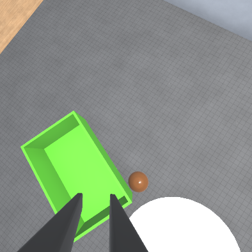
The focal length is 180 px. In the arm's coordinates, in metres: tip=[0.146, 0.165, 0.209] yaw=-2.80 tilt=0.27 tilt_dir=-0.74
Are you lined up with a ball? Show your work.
Ball: pixel (138, 181)
Where the gripper would land: (115, 177)
Gap right in the picture ≈ 0.043 m
Gap up in the picture ≈ -0.011 m
Picture right, in the arm's axes = (cos(yaw), sin(yaw)) = (cos(-2.80), sin(-2.80)) = (-0.942, -0.335)
Picture up, in the arm's axes = (-sin(yaw), cos(yaw)) = (0.335, -0.942)
Move = gap right · picture right + gap up · picture up = 0.043 · (-0.942, -0.335) + (-0.011) · (0.335, -0.942) = (-0.044, -0.004) m
Target = tip + move = (0.146, 0.165) + (-0.044, -0.004) = (0.102, 0.161) m
Distance to move = √((-0.044)² + (-0.004)²) = 0.044 m
Lined up (within 0.02 m)? 0.044 ≥ 0.02, so no
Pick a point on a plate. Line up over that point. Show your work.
Plate: pixel (187, 238)
Where the gripper would land: (115, 177)
Gap right in the picture ≈ 0.141 m
Gap up in the picture ≈ -0.119 m
Picture right, in the arm's axes = (cos(yaw), sin(yaw)) = (cos(-2.80), sin(-2.80)) = (-0.942, -0.335)
Picture up, in the arm's axes = (-sin(yaw), cos(yaw)) = (0.335, -0.942)
Move = gap right · picture right + gap up · picture up = 0.141 · (-0.942, -0.335) + (-0.119) · (0.335, -0.942) = (-0.173, 0.065) m
Target = tip + move = (0.146, 0.165) + (-0.173, 0.065) = (-0.027, 0.230) m
Distance to move = √((-0.173)² + 0.065²) = 0.185 m
Lined up before moving (within 0.02 m)? 0.185 ≥ 0.02, so no
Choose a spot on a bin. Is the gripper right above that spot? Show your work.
Bin: pixel (76, 171)
Where the gripper would land: (115, 177)
Gap right in the picture ≈ -0.098 m
Gap up in the picture ≈ 0.001 m
Picture right, in the arm's axes = (cos(yaw), sin(yaw)) = (cos(-2.80), sin(-2.80)) = (-0.942, -0.335)
Picture up, in the arm's axes = (-sin(yaw), cos(yaw)) = (0.335, -0.942)
Move = gap right · picture right + gap up · picture up = -0.098 · (-0.942, -0.335) + 0.001 · (0.335, -0.942) = (0.093, 0.032) m
Target = tip + move = (0.146, 0.165) + (0.093, 0.032) = (0.239, 0.197) m
Distance to move = √(0.093² + 0.032²) = 0.098 m
Lined up (within 0.02 m)? 0.098 ≥ 0.02, so no
